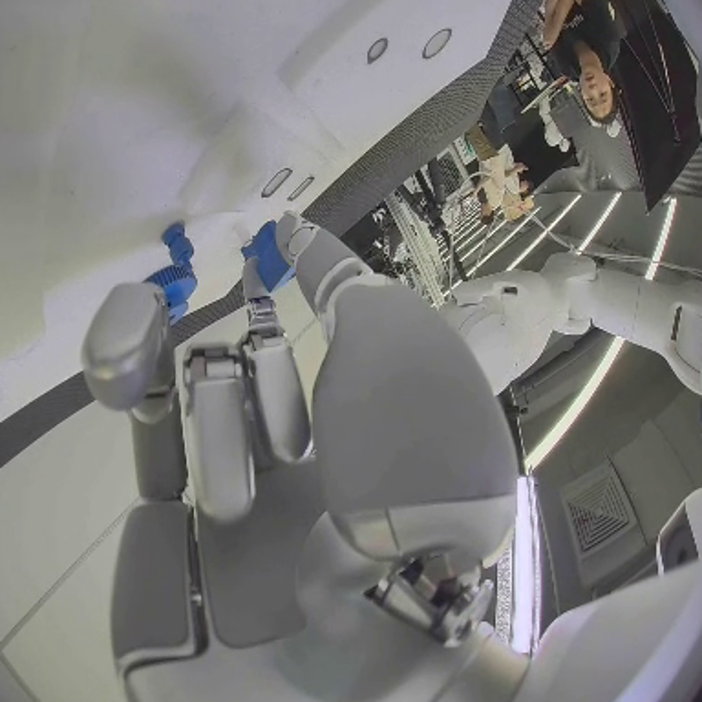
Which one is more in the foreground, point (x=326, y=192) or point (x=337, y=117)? point (x=337, y=117)
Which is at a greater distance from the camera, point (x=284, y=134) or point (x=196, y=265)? point (x=196, y=265)
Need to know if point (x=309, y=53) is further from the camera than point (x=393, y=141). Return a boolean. false
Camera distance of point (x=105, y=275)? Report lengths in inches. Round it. 3
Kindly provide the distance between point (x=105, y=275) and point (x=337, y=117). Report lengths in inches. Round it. 6
